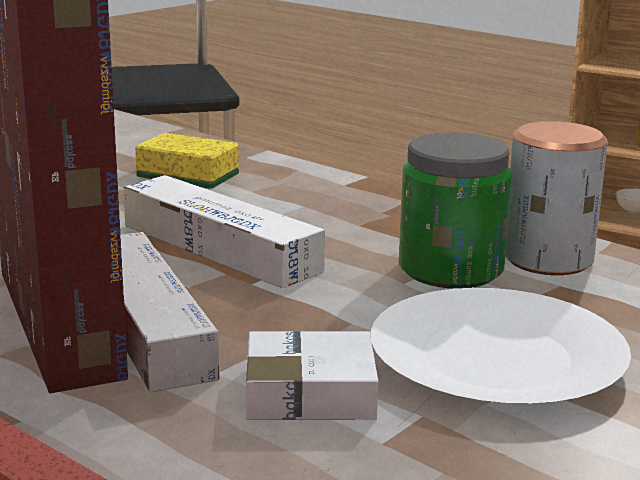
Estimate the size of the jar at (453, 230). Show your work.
Actual size ≈ 12.5 cm
Edges: (451, 288), (458, 133)
Size in pixels = √((458 - 451)² + (288 - 133)²) = 155 px
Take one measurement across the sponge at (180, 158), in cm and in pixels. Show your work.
Actual size ≈ 10.1 cm
Edges: (135, 152), (236, 167)
Size in pixels = √((236 - 135)² + (167 - 152)²) = 102 px
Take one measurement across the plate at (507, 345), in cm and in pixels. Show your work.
Actual size ≈ 17.1 cm
Edges: (371, 331), (629, 359)
Size in pixels = √((629 - 371)² + (359 - 331)²) = 260 px
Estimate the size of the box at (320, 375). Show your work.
Actual size ≈ 7.8 cm
Edges: (247, 375), (376, 375)
Size in pixels = 376 - 247 = 129 px
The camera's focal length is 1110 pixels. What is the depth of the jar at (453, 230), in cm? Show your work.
Depth = focal length · actual size / size in pixels = 1110 · 12.5 / 155 = 89.5 cm
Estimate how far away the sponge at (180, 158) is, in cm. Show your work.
Depth = focal length · actual size / size in pixels = 1110 · 10.1 / 102 = 109.9 cm
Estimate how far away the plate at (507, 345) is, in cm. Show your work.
Depth = focal length · actual size / size in pixels = 1110 · 17.1 / 260 = 73.0 cm
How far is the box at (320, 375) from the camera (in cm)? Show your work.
Depth = focal length · actual size / size in pixels = 1110 · 7.8 / 129 = 67.1 cm
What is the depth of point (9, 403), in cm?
68.6
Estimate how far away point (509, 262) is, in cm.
91.4
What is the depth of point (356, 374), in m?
0.671
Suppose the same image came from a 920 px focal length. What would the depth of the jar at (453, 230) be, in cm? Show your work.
Depth = focal length · actual size / size in pixels = 920 · 12.5 / 155 = 74.2 cm
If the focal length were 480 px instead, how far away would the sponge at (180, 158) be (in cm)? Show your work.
Depth = focal length · actual size / size in pixels = 480 · 10.1 / 102 = 47.5 cm
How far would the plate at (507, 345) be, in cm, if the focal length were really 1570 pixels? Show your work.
Depth = focal length · actual size / size in pixels = 1570 · 17.1 / 260 = 103.3 cm
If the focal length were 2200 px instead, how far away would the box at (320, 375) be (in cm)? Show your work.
Depth = focal length · actual size / size in pixels = 2200 · 7.8 / 129 = 133.0 cm
